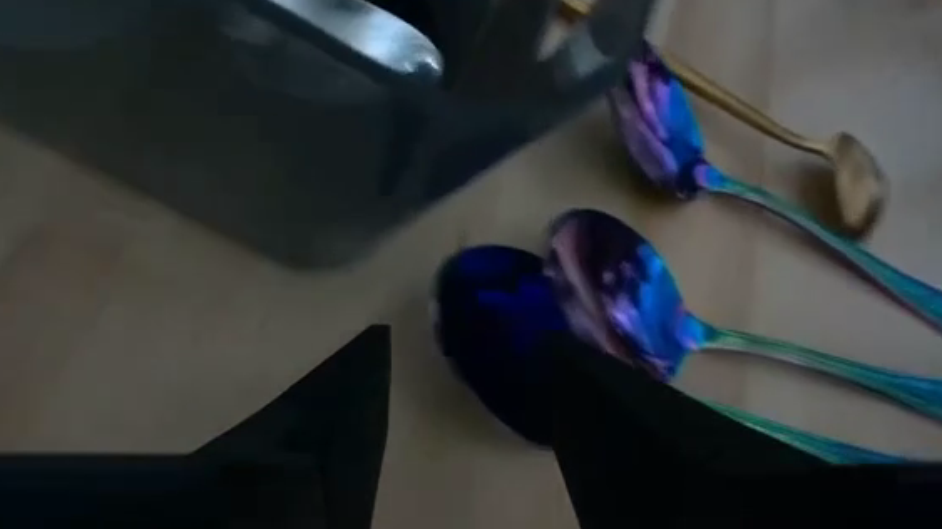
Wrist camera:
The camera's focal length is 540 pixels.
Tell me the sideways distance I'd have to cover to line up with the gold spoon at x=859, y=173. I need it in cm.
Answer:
14.3 cm to the right
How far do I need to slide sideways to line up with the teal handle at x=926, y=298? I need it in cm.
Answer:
17.5 cm to the right
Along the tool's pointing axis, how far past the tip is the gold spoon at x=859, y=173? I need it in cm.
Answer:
Approximately 9.1 cm
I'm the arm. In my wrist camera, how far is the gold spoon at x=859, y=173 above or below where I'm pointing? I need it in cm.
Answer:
2.0 cm up
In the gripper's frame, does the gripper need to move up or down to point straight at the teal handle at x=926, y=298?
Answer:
Down
